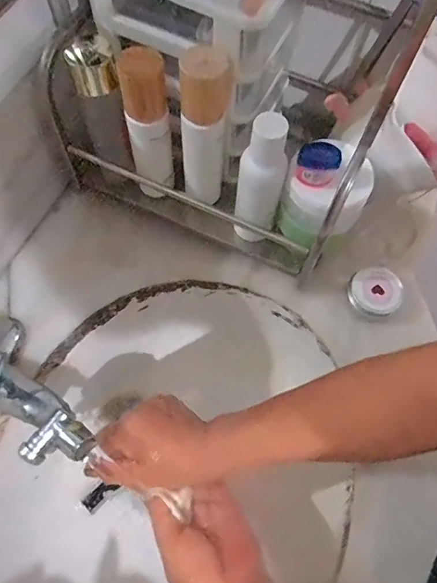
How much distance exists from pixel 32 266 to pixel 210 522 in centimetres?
33.0

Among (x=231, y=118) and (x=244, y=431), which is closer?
(x=244, y=431)

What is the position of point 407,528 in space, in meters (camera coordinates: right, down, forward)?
(0.175, 0.220, 0.414)

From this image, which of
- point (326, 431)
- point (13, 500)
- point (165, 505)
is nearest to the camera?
point (326, 431)

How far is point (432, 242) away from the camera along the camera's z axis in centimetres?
66.6

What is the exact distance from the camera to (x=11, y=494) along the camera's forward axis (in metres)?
0.502

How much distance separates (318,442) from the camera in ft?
1.138

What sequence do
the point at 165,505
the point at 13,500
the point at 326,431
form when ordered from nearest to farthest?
the point at 326,431 < the point at 165,505 < the point at 13,500

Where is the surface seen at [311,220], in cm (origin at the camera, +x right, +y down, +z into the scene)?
(8.5, -6.5, 40.9)

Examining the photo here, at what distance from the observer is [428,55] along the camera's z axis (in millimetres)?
426

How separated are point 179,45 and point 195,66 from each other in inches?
2.08

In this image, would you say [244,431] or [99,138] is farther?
[99,138]

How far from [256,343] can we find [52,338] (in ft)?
0.798

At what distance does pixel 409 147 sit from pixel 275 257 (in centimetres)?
16.7

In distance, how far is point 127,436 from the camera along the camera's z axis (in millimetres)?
398

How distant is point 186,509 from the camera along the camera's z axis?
15.54 inches

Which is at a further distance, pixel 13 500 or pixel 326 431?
pixel 13 500

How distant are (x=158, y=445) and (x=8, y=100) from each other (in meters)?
0.341

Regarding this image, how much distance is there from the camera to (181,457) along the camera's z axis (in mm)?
394

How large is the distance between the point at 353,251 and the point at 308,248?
90mm

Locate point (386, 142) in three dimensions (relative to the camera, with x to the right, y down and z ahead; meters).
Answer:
(0.149, -0.132, 0.392)

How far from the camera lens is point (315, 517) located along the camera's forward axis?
47.5 cm

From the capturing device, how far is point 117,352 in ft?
1.902
